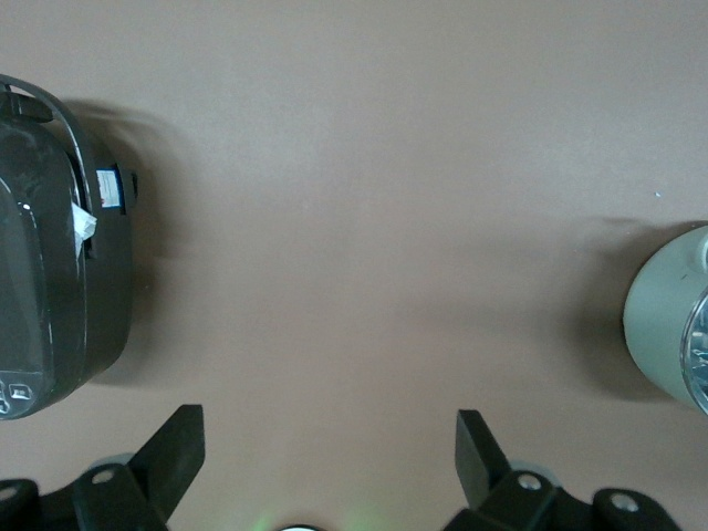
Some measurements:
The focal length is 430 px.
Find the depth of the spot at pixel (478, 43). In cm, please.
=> approximately 54.6 centimetres
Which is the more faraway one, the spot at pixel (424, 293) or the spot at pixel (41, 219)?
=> the spot at pixel (424, 293)
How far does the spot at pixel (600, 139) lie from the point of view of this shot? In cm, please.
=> approximately 56.1 centimetres
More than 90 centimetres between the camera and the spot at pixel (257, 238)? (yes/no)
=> no
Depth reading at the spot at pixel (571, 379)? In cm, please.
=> approximately 62.6 centimetres
